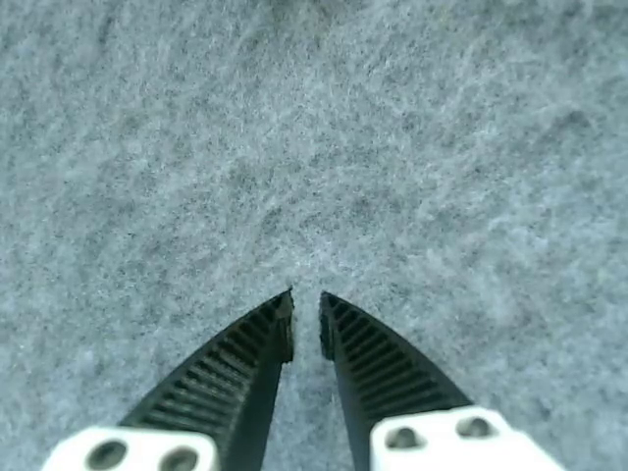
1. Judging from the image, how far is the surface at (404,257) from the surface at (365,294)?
1.6 cm
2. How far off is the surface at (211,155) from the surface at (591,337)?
Close to 12.4 cm.
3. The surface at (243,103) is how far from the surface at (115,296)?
About 8.1 cm, straight-line.
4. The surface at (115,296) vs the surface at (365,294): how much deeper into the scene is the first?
It's 2.4 cm deeper.
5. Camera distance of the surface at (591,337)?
11.6 cm, roughly.
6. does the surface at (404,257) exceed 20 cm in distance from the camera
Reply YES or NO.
NO
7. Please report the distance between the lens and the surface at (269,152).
I'd say 14.3 cm.
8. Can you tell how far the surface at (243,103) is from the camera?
Roughly 14.6 cm from the viewpoint.
